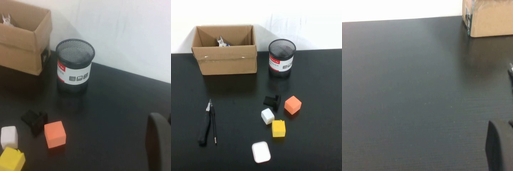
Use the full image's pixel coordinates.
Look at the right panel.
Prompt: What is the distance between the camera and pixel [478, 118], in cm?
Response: About 31.2 cm from the camera.

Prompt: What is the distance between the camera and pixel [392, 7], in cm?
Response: About 57.4 cm from the camera.

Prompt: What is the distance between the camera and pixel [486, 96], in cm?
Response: About 34.7 cm from the camera.

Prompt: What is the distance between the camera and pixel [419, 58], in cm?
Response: About 44.0 cm from the camera.

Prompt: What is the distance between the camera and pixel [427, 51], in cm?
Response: About 45.8 cm from the camera.

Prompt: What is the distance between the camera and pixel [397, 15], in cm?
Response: About 58.7 cm from the camera.

